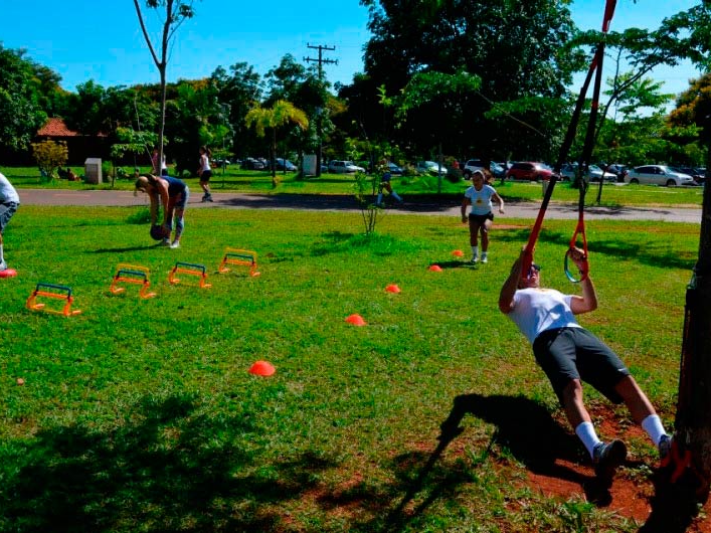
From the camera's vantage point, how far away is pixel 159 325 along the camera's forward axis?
23.6ft

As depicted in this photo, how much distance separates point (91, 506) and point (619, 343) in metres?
5.33

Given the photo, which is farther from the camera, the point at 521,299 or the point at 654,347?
the point at 654,347

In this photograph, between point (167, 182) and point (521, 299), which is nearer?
point (521, 299)

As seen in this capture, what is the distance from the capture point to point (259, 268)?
10885mm

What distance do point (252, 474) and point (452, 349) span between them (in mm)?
2979

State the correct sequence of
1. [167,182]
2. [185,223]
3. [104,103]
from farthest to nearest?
[104,103]
[185,223]
[167,182]

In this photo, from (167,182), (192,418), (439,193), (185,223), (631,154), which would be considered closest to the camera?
(192,418)

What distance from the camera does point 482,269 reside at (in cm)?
1107

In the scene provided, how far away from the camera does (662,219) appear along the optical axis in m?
20.9

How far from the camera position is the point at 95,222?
17.1m

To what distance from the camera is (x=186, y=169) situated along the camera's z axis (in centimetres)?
4472

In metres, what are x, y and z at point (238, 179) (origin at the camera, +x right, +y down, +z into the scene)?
(-8.02, -5.99, 45.34)

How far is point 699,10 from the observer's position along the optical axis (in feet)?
48.2

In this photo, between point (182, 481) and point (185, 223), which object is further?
point (185, 223)

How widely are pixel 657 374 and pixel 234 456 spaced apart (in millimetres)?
3875

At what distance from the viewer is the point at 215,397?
520cm

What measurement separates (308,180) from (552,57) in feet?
72.6

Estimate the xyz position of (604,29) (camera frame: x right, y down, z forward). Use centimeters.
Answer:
(133, -127, 347)

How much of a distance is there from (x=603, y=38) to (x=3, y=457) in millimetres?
4336

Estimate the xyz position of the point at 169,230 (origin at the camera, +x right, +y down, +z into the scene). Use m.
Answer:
(-3.53, -0.68, 12.54)

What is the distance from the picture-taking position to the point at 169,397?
5.16 metres

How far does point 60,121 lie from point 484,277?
201 ft
